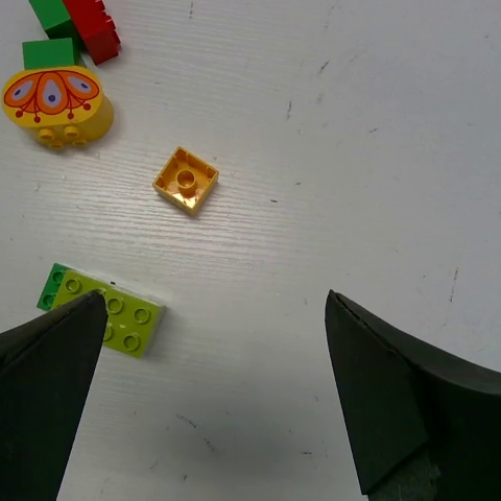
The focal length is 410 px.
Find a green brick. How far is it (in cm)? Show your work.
Pixel: (40, 54)
Endpoints: (23, 55), (78, 51)
Apparent size = √((78 - 23)² + (55 - 51)²) = 55 px
Actual size ≈ 3.5 cm
Depth = focal length · actual size / apparent size = 410 · 3.5 / 55 = 26.1 cm
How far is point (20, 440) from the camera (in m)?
0.09
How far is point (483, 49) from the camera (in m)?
0.31
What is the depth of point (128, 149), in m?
0.29
